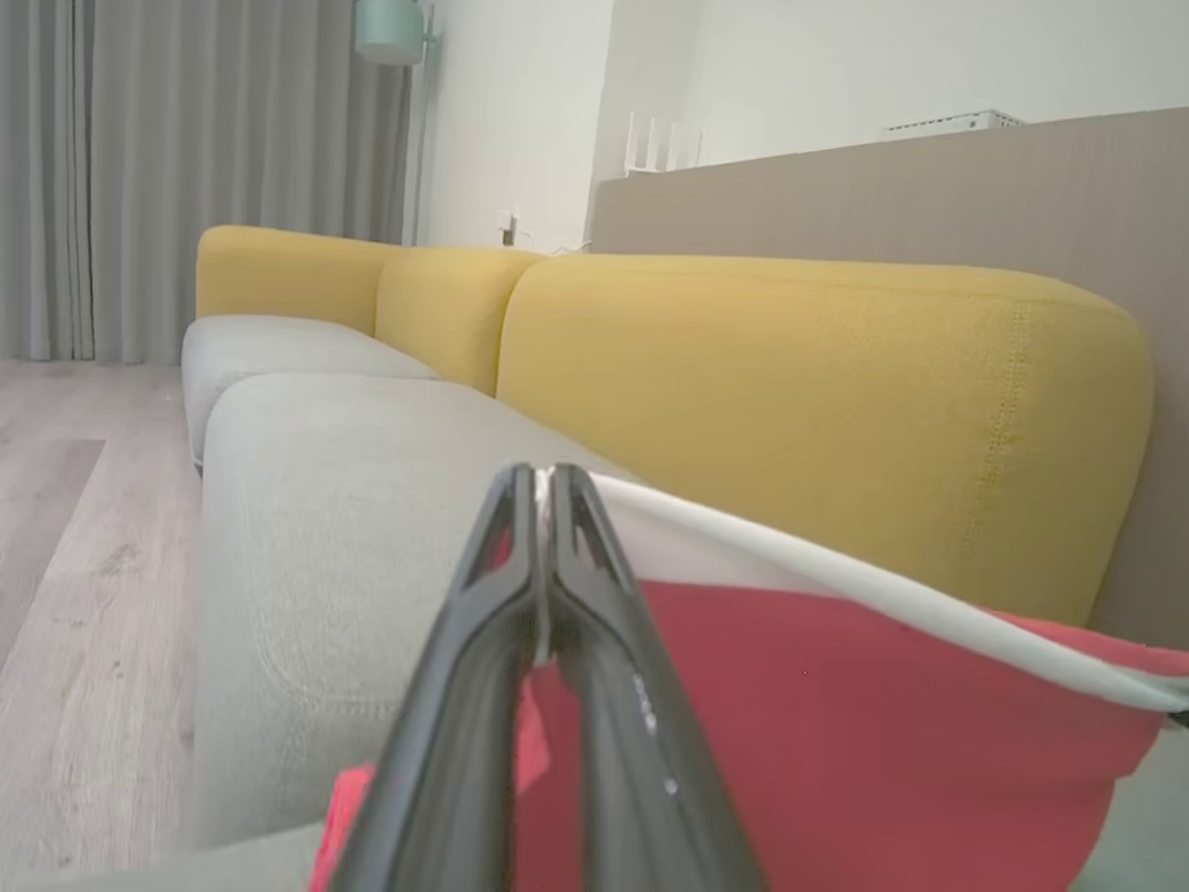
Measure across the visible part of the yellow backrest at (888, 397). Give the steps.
Actual size ≈ 109.8 cm
Edges: (527, 271), (1133, 483)
Size in pixels = √((1133 - 527)² + (483 - 271)²) = 642 px
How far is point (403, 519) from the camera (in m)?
0.638
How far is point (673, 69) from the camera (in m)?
1.816
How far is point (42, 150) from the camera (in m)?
2.782
